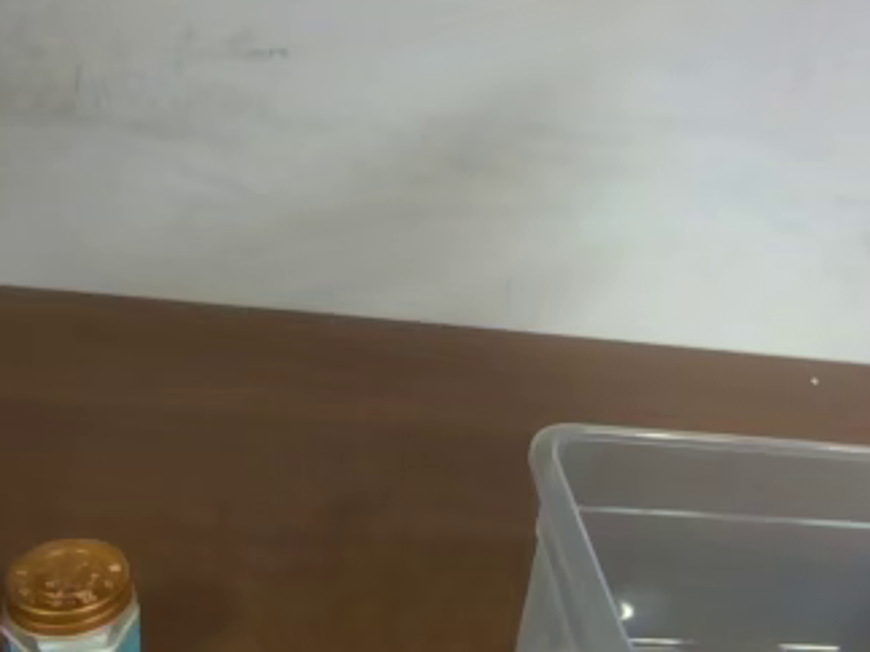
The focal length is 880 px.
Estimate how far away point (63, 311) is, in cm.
57.2
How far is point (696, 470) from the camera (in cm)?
32.3
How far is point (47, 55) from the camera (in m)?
0.530
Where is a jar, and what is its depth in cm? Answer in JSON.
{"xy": [71, 618], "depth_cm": 27.5}
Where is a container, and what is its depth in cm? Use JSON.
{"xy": [763, 569], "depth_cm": 34.9}
